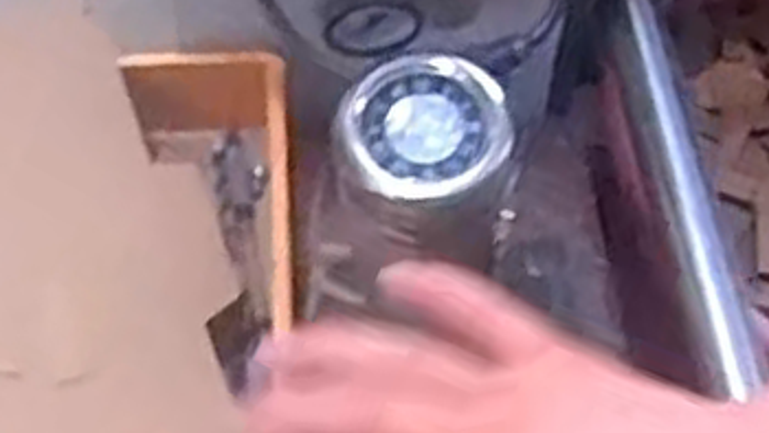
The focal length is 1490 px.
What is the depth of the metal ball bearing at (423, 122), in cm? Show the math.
Edge pixels: (331, 133), (516, 133)
True size ≈ 7.0 cm
Apparent size = 516 - 331 = 185 px
Depth = focal length × true size / apparent size = 1490 × 7.0 / 185 = 56.4 cm
